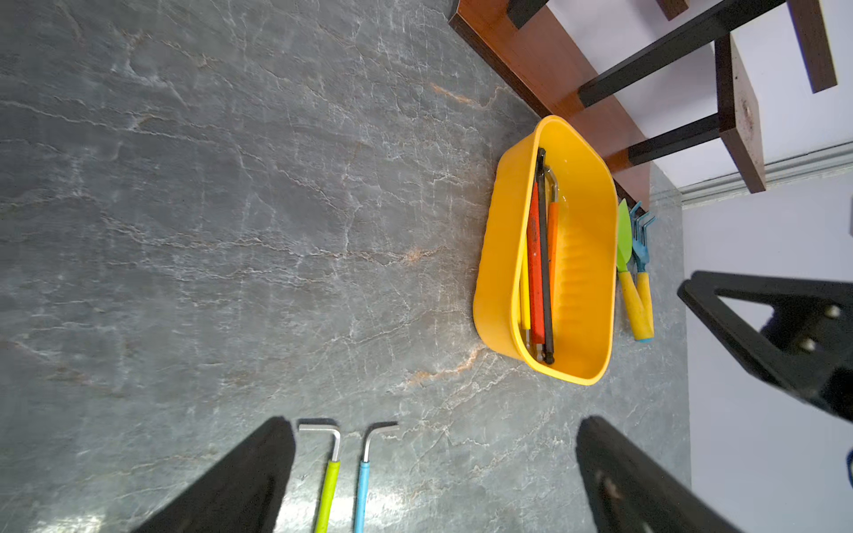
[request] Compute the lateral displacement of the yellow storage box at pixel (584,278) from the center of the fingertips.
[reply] 0.185 m to the right.
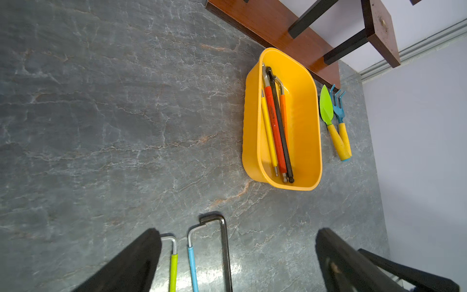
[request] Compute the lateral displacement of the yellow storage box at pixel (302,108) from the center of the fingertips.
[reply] 0.153 m to the right.
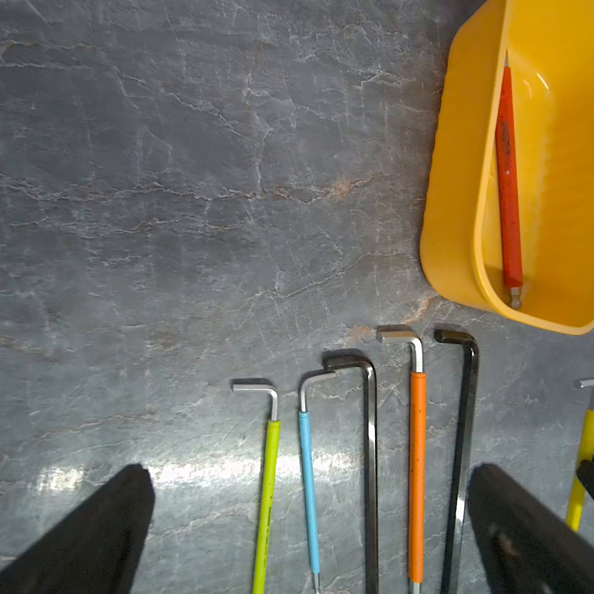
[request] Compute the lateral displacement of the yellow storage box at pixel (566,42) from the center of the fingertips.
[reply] 0.224 m to the right.
